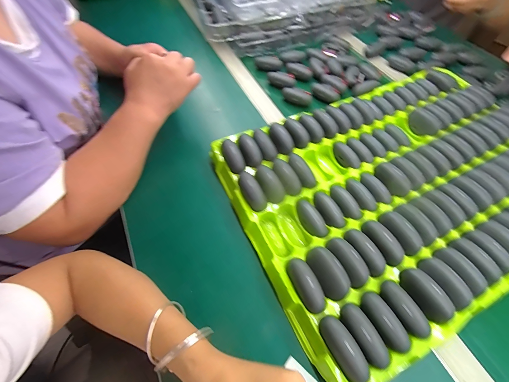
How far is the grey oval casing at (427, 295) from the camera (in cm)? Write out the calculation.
Endpoints: (406, 269), (448, 320)
Physical span ~ 8.0 cm
Apparent span = sqrt((448 - 406)**2 + (320 - 269)**2) = 66 px
Focal length ~ 240 px
Distance from the camera = focal length * physical span / apparent span = 240 * 8.0 / 66 = 29.1 cm
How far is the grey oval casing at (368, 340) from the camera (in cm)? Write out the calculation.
Endpoints: (345, 304), (386, 367)
Physical span ~ 8.2 cm
Apparent span = sqrt((386 - 345)**2 + (367 - 304)**2) = 75 px
Distance from the camera = focal length * physical span / apparent span = 240 * 8.2 / 75 = 26.2 cm
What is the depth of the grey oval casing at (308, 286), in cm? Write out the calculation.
Endpoints: (292, 259), (321, 312)
Physical span ~ 7.3 cm
Apparent span = sqrt((321 - 292)**2 + (312 - 259)**2) = 60 px
Distance from the camera = focal length * physical span / apparent span = 240 * 7.3 / 60 = 29.2 cm
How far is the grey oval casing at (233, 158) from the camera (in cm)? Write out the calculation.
Endpoints: (224, 140), (241, 171)
Physical span ~ 5.9 cm
Apparent span = sqrt((241 - 224)**2 + (171 - 140)**2) = 35 px
Distance from the camera = focal length * physical span / apparent span = 240 * 5.9 / 35 = 40.5 cm
